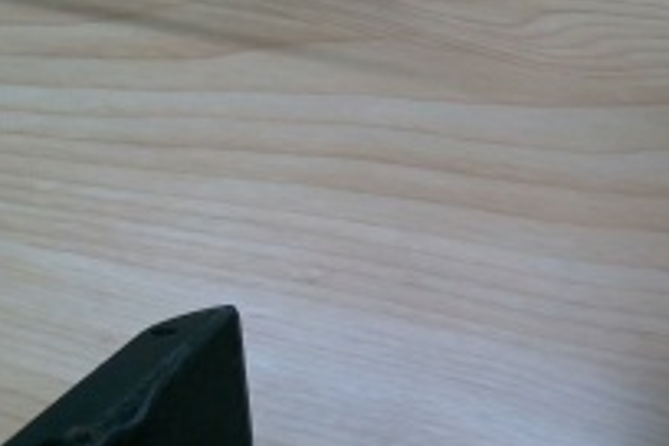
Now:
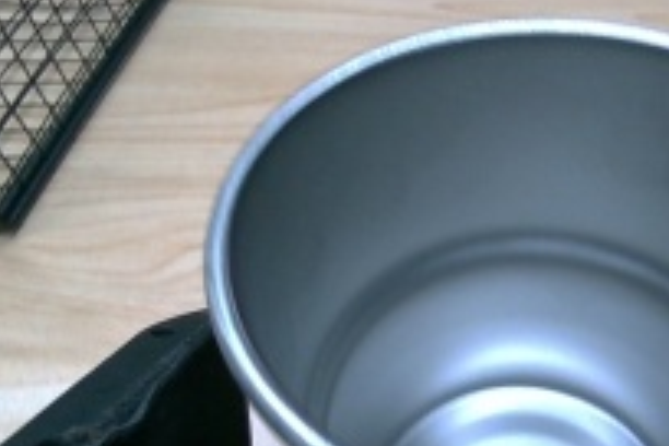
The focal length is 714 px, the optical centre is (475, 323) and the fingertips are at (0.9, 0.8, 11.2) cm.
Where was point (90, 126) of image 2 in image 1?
out of view
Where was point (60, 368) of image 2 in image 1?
[445, 91]
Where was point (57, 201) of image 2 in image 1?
out of view
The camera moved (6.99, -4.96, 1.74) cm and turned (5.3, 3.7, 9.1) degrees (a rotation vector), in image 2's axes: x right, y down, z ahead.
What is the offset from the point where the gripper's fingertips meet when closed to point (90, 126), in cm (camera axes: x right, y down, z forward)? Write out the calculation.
Match in image 1: out of view, so can't triangulate
Estimated depth ≈ 22.1 cm
Right of the camera = (x − centre x) × depth / focal length = (90 − 475) × 22.1 / 714 = -11.9 cm
Down from the camera = (y − centre y) × depth / focal length = (126 − 323) × 22.1 / 714 = -6.1 cm
Offset = (right, down, depth) − fingertips = (-11.9, -6.1, 22.1) − (0.9, 0.8, 11.2) = (-12.8, -6.9, 10.9) cm
Between the fingers? no
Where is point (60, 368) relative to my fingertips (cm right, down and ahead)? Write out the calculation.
Match in image 1: (445, 91)
Lens distortion: small
Without the rotation = (445, 91) rotated by (-5.3, -3.7, -9.1) degrees = (370, 172)
Parallax in x = 370 − 60 = 310 px
Pixels from centre = 370 − 475 = -105 px
Depth = (focal length × move right − pixels from centre × move ahead) / parallax = (714 × 6.99 − (-105) × 1.74) / 310 = (4990.86 − (-182.7)) / 310 = 5173.56 / 310 = 16.7 cm
Right of the camera = (x − centre x) × depth / focal length = (60 − 475) × 16.7 / 714 = -9.7 cm
Down from the camera = (y − centre y) × depth / focal length = (368 − 323) × 16.7 / 714 = 1.1 cm
Offset = (right, down, depth) − fingertips = (-9.7, 1.1, 16.7) − (0.9, 0.8, 11.2) = (-10.6, 0.3, 5.5) cm
Between the fingers? no
